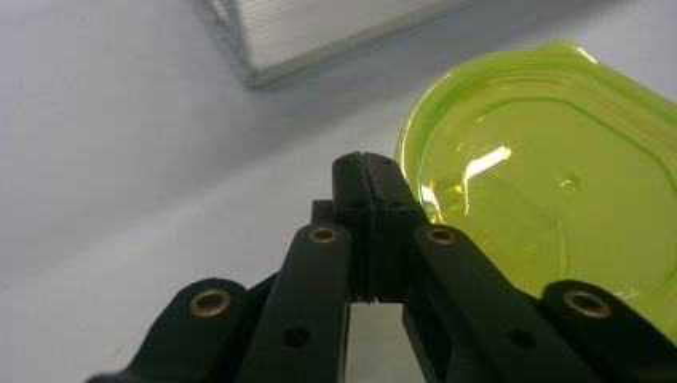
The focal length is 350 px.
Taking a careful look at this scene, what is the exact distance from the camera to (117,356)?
0.129 meters

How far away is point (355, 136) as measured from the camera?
0.181 m

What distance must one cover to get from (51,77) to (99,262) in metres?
0.118

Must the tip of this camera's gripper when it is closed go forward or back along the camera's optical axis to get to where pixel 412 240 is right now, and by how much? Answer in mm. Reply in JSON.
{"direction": "back", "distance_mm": 34}

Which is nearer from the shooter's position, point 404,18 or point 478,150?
point 478,150

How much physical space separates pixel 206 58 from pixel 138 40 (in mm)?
44

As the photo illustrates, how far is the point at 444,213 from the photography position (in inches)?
6.17

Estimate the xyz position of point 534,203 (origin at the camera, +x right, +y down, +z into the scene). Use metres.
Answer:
(0.092, 0.005, 0.162)

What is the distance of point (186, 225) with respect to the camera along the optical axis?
0.504 feet

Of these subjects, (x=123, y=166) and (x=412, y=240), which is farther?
(x=123, y=166)

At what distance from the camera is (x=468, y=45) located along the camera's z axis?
0.216 metres

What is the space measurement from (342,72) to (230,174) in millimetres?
88

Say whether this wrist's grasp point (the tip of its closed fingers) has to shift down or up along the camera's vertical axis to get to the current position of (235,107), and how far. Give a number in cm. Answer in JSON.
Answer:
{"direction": "up", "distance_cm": 4.7}

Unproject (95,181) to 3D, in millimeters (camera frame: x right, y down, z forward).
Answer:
(-114, -5, 161)

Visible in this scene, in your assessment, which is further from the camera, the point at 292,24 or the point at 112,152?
the point at 292,24

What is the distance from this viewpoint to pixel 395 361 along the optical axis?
0.437 feet

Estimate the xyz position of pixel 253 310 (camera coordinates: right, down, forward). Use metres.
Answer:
(-0.016, 0.022, 0.065)

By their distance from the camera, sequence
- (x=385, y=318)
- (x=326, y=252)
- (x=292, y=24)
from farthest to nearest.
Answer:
(x=292, y=24)
(x=385, y=318)
(x=326, y=252)

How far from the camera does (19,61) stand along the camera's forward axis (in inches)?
7.59

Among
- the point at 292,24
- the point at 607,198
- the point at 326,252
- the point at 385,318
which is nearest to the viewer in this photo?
the point at 326,252

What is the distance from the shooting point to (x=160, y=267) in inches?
5.70

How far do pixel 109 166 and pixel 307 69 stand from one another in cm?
11.3

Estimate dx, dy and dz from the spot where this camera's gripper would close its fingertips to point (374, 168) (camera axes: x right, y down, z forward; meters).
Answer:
(0.002, -0.010, 0.001)

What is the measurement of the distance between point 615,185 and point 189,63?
0.232 metres

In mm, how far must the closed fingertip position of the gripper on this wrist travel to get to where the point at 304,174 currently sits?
64

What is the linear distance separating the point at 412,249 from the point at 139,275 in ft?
0.396

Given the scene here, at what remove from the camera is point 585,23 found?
0.230 meters
